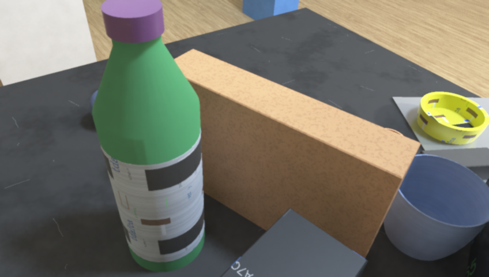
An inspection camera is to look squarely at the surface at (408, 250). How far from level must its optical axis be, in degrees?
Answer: 18
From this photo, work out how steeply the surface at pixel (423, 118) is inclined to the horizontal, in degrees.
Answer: 83
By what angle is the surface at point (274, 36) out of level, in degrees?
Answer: 0
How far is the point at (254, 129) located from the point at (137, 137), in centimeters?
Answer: 9
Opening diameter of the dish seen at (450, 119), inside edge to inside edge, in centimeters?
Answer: 7
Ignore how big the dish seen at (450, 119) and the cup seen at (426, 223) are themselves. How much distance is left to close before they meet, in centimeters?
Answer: 11
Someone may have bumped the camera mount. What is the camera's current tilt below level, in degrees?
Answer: 41
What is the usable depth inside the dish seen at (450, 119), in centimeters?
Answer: 2
